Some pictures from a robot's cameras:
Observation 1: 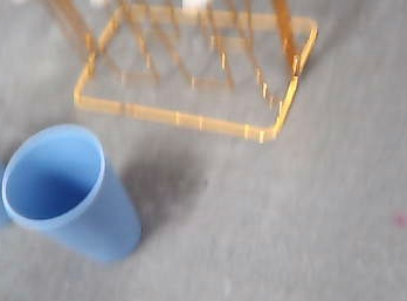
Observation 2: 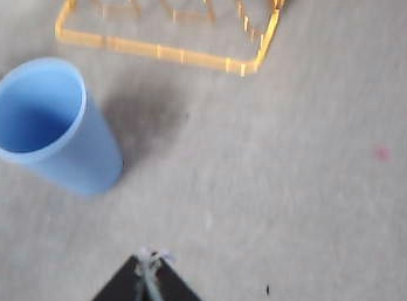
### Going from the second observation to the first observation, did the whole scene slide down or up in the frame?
down

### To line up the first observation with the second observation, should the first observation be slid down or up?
up

